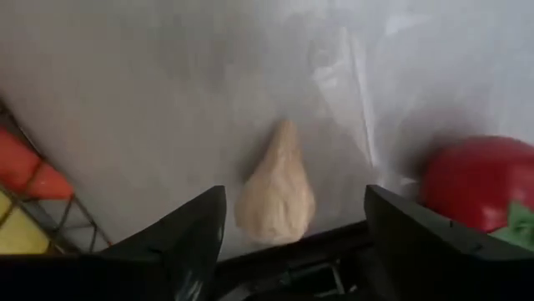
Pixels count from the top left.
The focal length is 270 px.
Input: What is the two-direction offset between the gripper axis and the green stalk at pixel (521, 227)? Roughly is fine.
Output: right by 12 cm; down by 3 cm
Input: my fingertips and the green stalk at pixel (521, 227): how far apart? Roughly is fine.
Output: 12 cm
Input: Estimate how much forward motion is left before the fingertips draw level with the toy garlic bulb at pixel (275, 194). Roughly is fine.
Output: 3 cm
